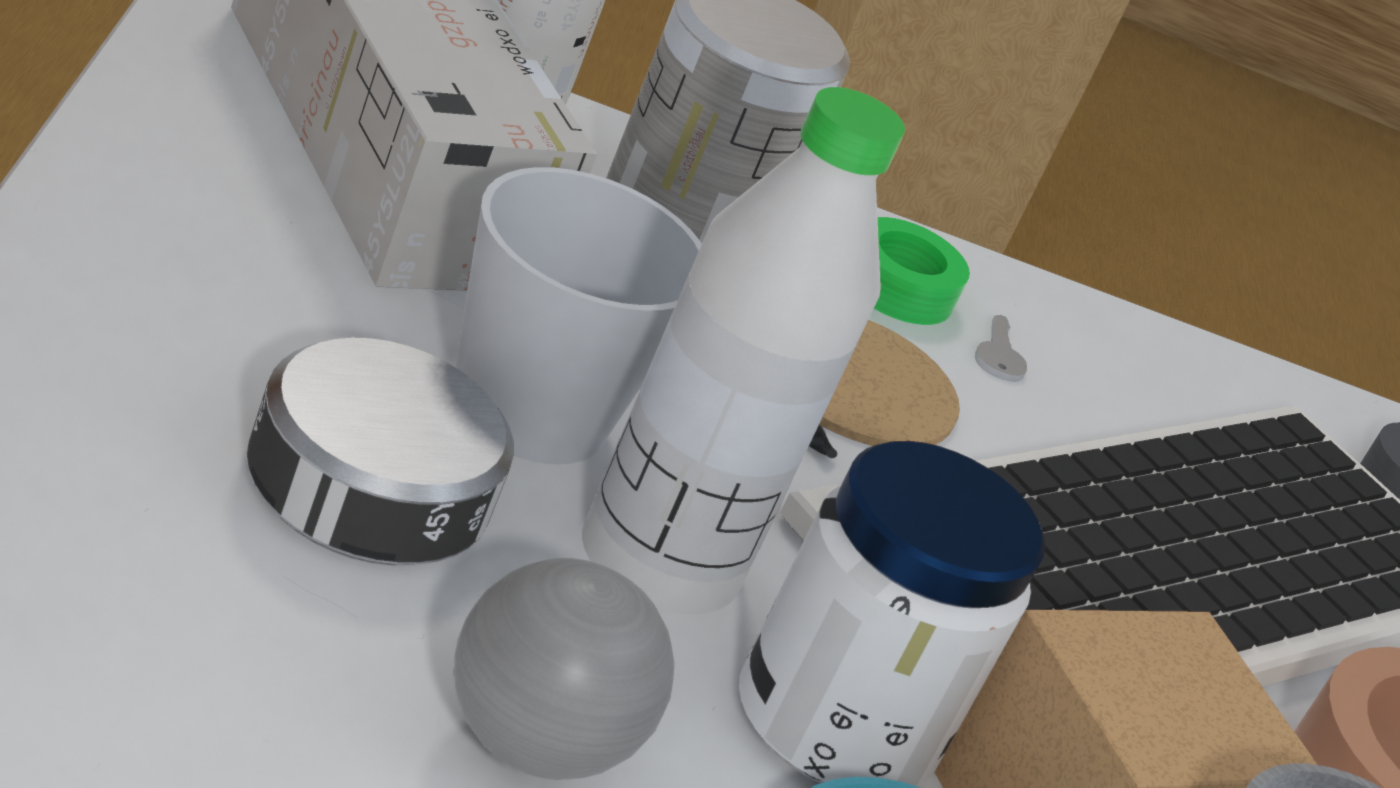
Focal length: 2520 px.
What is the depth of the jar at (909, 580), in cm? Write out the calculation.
Physical size ≈ 11.5 cm
Endpoints: (802, 773), (976, 461)
Size in the image = √((976 - 802)² + (773 - 461)²) = 357 px
Distance from the camera = focal length · physical size / size in the image = 2520 · 11.5 / 357 = 81.2 cm
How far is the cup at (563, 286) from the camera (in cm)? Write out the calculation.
Physical size ≈ 9.8 cm
Endpoints: (507, 421), (609, 180)
Size in the image = √((609 - 507)² + (421 - 180)²) = 262 px
Distance from the camera = focal length · physical size / size in the image = 2520 · 9.8 / 262 = 94.3 cm
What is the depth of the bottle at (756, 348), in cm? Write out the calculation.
Physical size ≈ 5.8 cm
Endpoints: (674, 310), (836, 386)
Size in the image = √((836 - 674)² + (386 - 310)²) = 179 px
Distance from the camera = focal length · physical size / size in the image = 2520 · 5.8 / 179 = 81.7 cm
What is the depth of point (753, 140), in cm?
98.8
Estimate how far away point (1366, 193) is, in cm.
356.3
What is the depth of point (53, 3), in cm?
271.3
